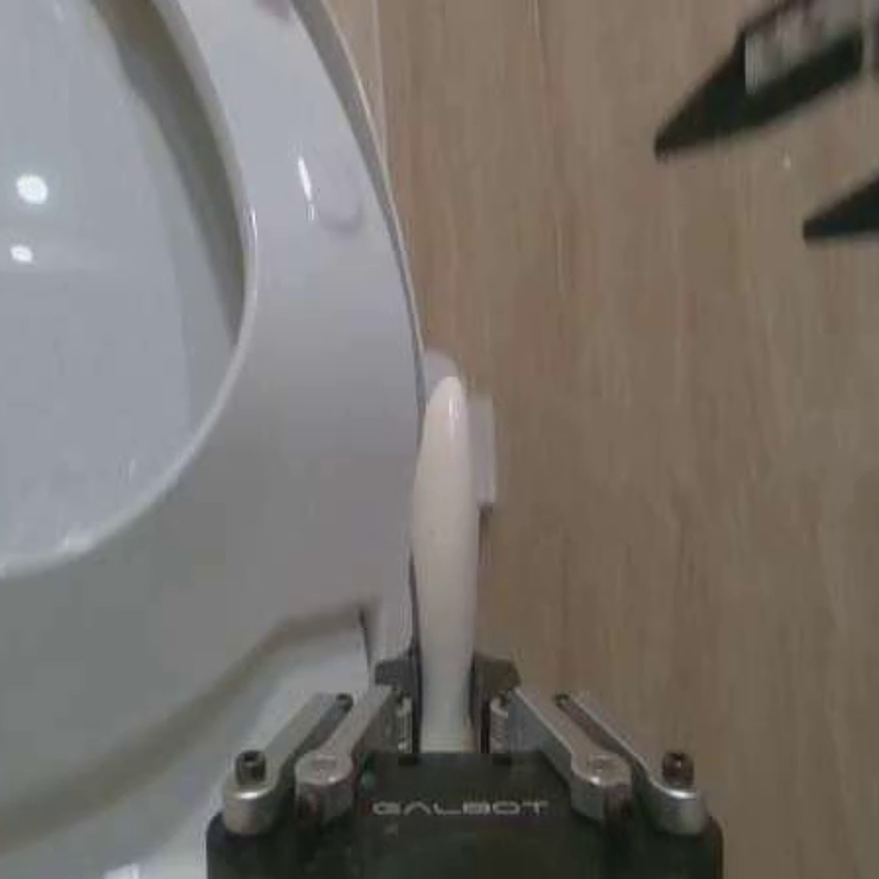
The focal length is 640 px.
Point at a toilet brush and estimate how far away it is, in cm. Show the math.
Position in the image: (446, 528)
Edges: (413, 563), (477, 563)
Apparent size = 477 − 413 = 64 px
True size ≈ 1.8 cm
Depth = focal length × true size / apparent size = 640 × 1.8 / 64 = 18.0 cm
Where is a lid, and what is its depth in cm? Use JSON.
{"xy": [79, 297], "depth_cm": 30.8}
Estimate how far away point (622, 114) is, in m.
0.551
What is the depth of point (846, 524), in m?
0.431
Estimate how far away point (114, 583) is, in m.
0.235
